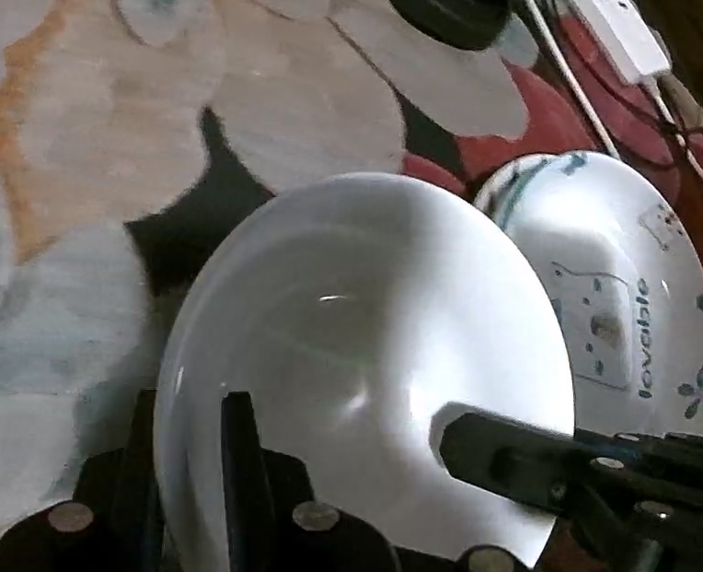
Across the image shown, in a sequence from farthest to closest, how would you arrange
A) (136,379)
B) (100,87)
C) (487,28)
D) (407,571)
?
(487,28), (100,87), (136,379), (407,571)

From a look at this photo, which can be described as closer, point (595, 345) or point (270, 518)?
point (270, 518)

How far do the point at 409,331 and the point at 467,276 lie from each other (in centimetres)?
2.4

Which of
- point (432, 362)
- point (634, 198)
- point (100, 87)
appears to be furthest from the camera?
point (634, 198)

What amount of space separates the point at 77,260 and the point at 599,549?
0.683ft

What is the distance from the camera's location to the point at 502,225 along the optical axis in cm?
25.2

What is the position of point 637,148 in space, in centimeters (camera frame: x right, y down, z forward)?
(24.4, -10.6, 42.0)

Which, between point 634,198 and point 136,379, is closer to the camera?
point 136,379

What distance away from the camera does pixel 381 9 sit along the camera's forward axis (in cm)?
32.8

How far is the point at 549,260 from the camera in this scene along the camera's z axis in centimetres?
28.8

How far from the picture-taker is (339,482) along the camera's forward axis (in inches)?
5.84

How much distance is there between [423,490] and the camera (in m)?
0.15

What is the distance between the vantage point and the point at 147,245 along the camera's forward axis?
0.23 m

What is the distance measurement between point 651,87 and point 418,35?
264 mm

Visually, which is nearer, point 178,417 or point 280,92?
point 178,417

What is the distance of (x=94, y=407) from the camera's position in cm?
20.1

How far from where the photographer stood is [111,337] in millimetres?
210

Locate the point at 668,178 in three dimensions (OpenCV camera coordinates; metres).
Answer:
(0.283, -0.087, 0.434)

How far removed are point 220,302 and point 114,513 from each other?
0.05m

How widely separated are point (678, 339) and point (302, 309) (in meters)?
0.28

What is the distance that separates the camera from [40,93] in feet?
0.72

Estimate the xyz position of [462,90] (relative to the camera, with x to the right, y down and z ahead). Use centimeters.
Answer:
(7.4, -11.9, 33.7)

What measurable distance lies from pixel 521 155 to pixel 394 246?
23.9cm
